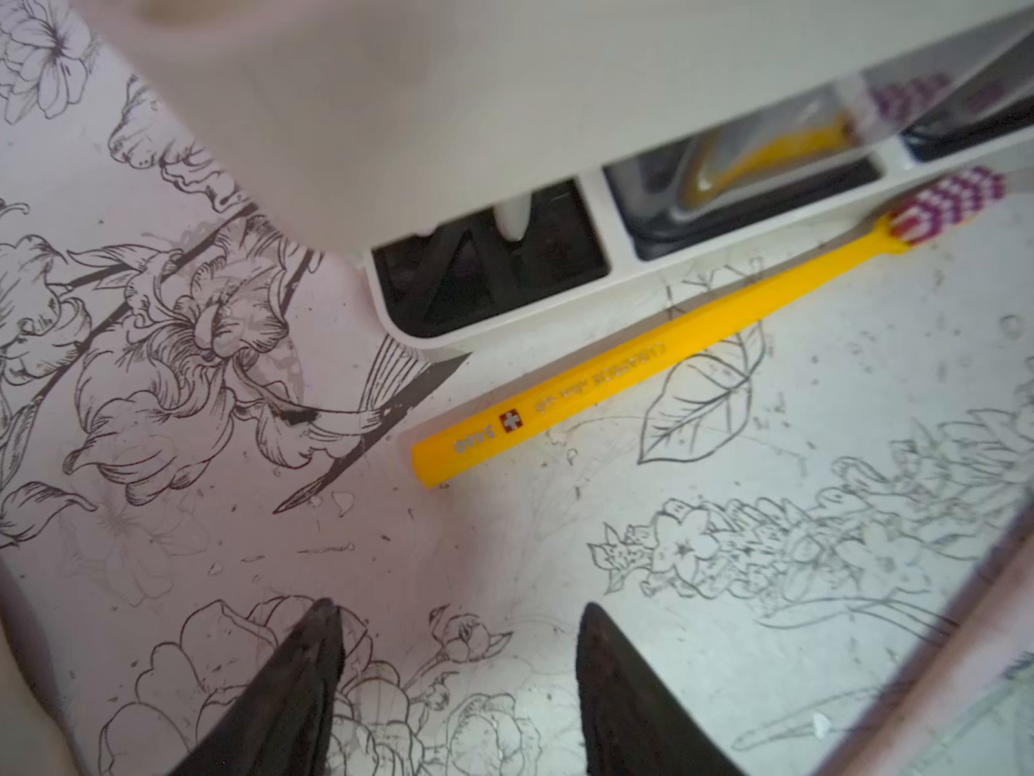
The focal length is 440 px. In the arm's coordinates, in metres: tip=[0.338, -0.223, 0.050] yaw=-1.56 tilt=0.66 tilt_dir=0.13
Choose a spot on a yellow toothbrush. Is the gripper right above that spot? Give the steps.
Yellow toothbrush: pixel (951, 200)
Where the gripper would land: (471, 578)
Error right in the image ≈ 0.135 m
Error up in the image ≈ 0.099 m
Image right, in the arm's axes = (cos(yaw), sin(yaw)) = (cos(-1.56), sin(-1.56)) = (0.011, -1.000)
Image up, in the arm's axes = (-sin(yaw), cos(yaw)) = (1.000, 0.011)
Move = error right × image right + error up × image up = 0.135 × (0.011, -1.000) + 0.099 × (1.000, 0.011) = (0.100, -0.134) m
New position = tip + move = (0.338, -0.223) + (0.100, -0.134) = (0.438, -0.357) m
Distance to move = √(0.100² + (-0.134)²) = 0.167 m
Lined up (within 0.02 m)? 0.167 ≥ 0.02, so no
